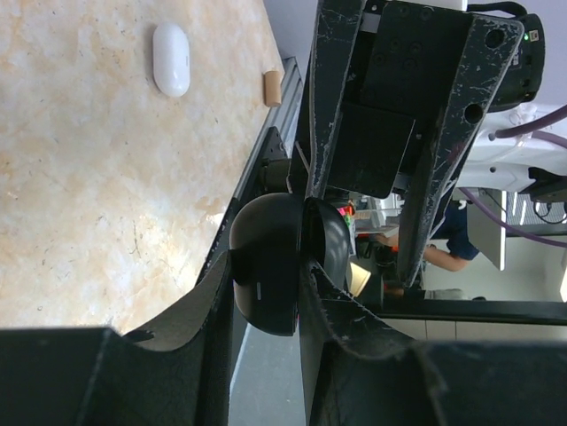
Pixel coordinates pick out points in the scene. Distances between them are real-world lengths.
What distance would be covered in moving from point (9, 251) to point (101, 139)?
0.353 ft

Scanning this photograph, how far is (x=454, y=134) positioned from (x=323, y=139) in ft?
0.189

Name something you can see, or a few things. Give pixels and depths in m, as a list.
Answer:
- wooden block [271, 87]: 0.601 m
- white case [171, 59]: 0.342 m

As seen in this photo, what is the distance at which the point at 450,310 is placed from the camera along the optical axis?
4.657 metres

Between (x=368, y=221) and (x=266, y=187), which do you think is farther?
(x=368, y=221)

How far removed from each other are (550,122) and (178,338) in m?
0.392

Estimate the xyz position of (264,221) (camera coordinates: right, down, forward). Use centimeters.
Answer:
(-0.7, 0.3, 12.8)

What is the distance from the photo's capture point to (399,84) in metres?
0.195

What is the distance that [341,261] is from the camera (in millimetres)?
141

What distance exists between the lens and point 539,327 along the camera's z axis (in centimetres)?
425.9

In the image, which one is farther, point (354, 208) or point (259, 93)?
point (354, 208)

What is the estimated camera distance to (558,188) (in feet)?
1.435

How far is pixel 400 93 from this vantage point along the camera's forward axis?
197 mm

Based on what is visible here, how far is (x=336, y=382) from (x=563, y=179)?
48.0 centimetres

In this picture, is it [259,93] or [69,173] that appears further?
[259,93]

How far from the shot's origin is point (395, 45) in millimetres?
188

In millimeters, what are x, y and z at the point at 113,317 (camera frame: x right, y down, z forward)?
(-131, 80, 288)

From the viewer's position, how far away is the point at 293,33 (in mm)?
700
